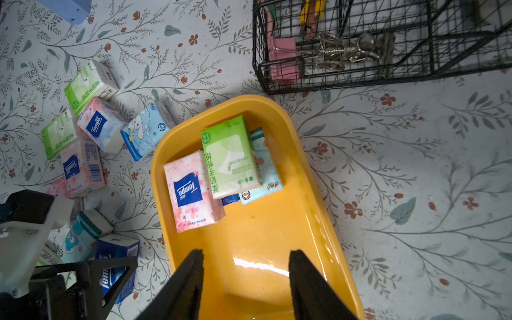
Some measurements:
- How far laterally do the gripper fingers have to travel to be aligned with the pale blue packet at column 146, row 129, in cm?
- left by 15.0 cm
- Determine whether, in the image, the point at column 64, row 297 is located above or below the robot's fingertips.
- below
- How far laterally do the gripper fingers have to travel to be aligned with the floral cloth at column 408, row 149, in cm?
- right by 18.4 cm
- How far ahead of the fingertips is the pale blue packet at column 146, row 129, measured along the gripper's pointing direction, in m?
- 0.188 m
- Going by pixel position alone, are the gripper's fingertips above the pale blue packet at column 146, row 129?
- no
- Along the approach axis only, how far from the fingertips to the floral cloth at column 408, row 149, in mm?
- 128 mm
